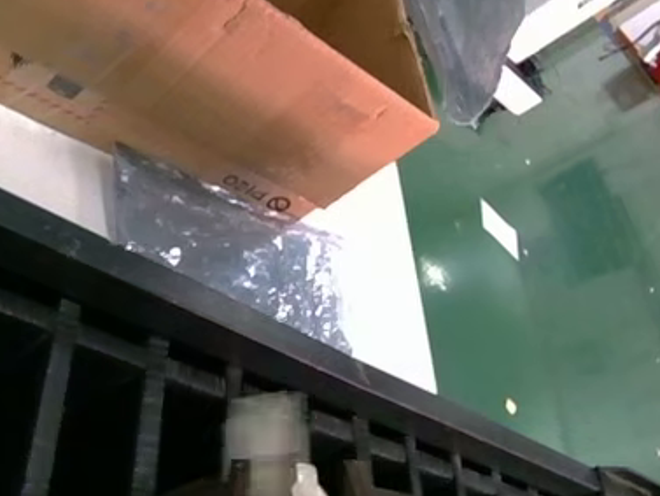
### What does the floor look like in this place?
The floor is green and slightly shiny, with a few light-coloured bits on it.

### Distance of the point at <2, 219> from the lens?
0.7 ft

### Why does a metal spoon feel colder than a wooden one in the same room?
Metal conducts heat away from your hand faster than wood does.

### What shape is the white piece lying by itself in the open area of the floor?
It looks like a flat, four-sided piece with straight edges.

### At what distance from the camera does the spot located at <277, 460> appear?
0.9 ft

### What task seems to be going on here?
Handling or packing plastic-bagged items

